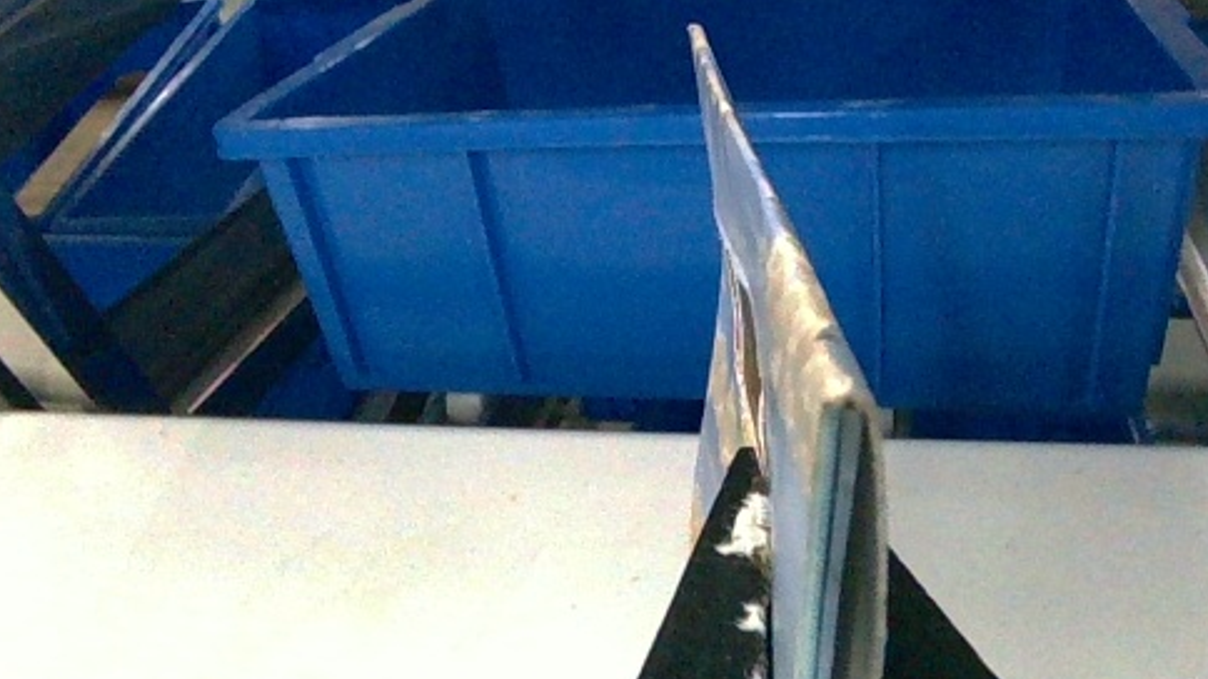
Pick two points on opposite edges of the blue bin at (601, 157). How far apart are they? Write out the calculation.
Real size ≈ 45.1 cm
Edges: (220, 147), (1193, 173)
Apparent size = √((1193 - 220)² + (173 - 147)²) = 973 px
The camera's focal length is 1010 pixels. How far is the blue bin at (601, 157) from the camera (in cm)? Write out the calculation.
Distance = focal length × real size / apparent size = 1010 × 45.1 / 973 = 46.8 cm
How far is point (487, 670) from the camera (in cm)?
38.1
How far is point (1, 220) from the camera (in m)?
0.489
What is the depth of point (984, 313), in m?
0.466
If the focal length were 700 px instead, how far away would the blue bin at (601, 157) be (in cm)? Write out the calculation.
Distance = focal length × real size / apparent size = 700 × 45.1 / 973 = 32.4 cm
